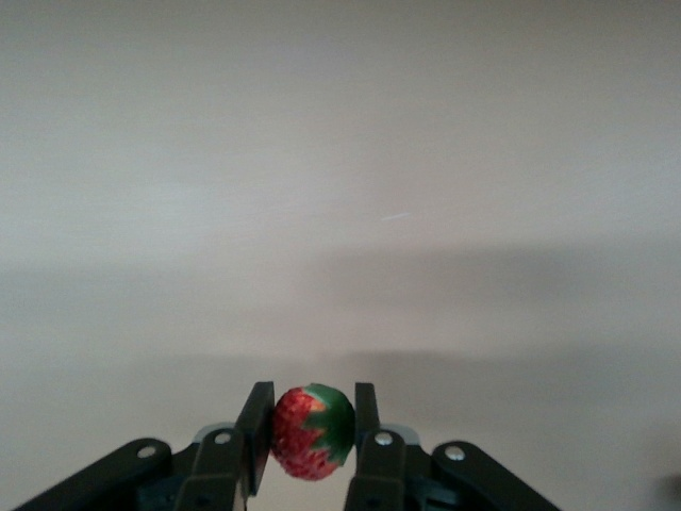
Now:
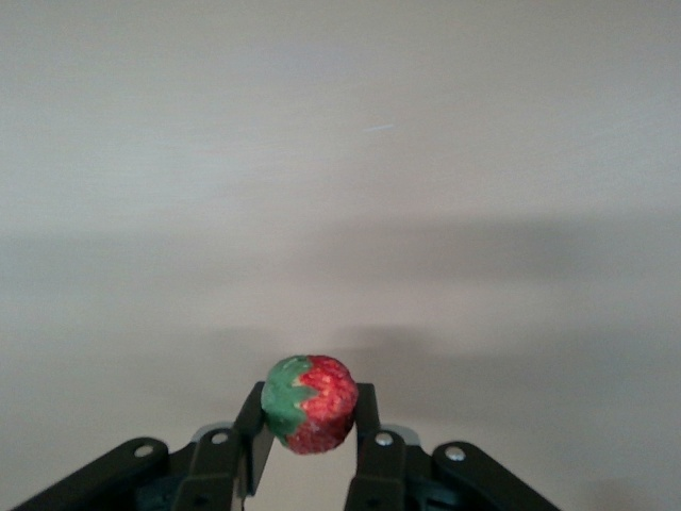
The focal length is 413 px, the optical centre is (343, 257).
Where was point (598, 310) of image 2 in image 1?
[598, 375]
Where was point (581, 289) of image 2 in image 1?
[582, 356]
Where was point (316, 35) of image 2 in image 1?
[341, 137]
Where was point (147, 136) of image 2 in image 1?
[189, 223]
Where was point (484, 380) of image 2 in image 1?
[497, 441]
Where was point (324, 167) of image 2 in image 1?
[348, 250]
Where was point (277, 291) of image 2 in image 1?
[305, 361]
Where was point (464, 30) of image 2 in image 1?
[470, 133]
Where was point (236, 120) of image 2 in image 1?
[270, 209]
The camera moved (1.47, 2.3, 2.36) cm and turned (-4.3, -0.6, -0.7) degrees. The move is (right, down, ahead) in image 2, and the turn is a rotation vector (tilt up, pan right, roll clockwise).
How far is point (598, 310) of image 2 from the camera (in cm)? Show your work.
In image 1: (598, 375)
Lens distortion: small
With the camera's turn undone = (598, 375) rotated by (4.3, 0.6, 0.7) degrees = (598, 346)
Disparity in y = 346 - 310 = 36 px
Pixels from centre = 346 - 257 = 89 px
Depth = (focal length · move down - pixels from centre · move ahead) / disparity = (413 · 2.3 - 89 · 2.36) / 36 = (949.9 - 210.04) / 36 = 739.86 / 36 = 20.6 cm
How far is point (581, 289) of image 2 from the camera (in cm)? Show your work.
In image 1: (582, 356)
Lens distortion: small
With the camera's turn undone = (582, 356) rotated by (4.3, 0.6, 0.7) degrees = (583, 327)
Disparity in y = 327 - 289 = 38 px
Pixels from centre = 327 - 257 = 70 px
Depth = (focal length · move down - pixels from centre · move ahead) / disparity = (413 · 2.3 - 70 · 2.36) / 38 = (949.9 - 165.2) / 38 = 784.7 / 38 = 20.7 cm
